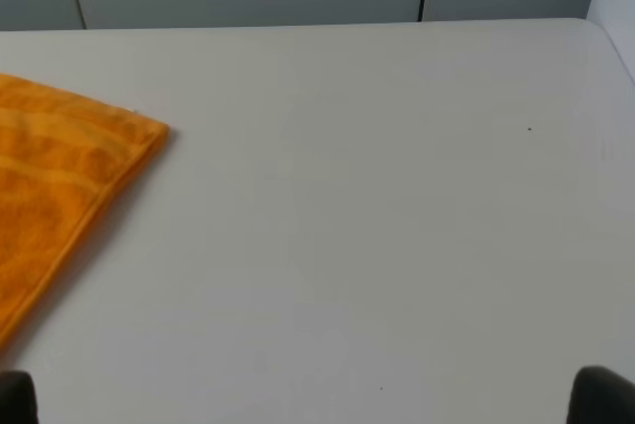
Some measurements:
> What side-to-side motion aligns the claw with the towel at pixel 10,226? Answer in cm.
It comes to 17.8 cm to the left.
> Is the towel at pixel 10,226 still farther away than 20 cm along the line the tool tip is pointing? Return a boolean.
True
